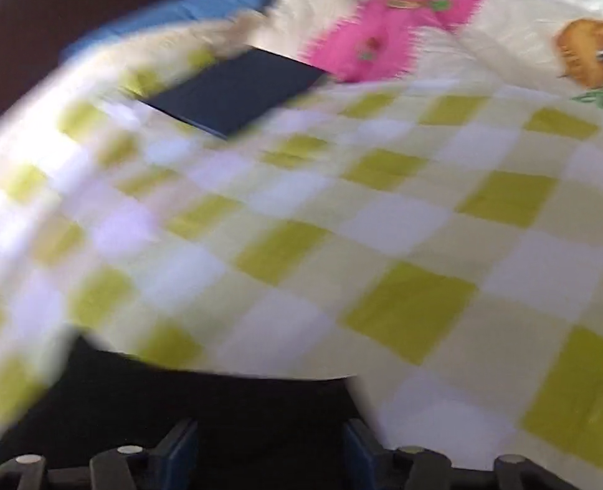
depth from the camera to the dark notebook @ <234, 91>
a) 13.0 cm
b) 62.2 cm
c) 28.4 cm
b) 62.2 cm
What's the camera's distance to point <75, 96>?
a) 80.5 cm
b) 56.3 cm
b) 56.3 cm
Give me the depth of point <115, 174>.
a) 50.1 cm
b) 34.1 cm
a) 50.1 cm
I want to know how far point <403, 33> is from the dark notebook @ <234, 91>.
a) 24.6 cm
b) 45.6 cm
a) 24.6 cm
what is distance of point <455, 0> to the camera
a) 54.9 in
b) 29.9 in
b) 29.9 in
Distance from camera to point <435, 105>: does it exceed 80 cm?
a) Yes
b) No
b) No
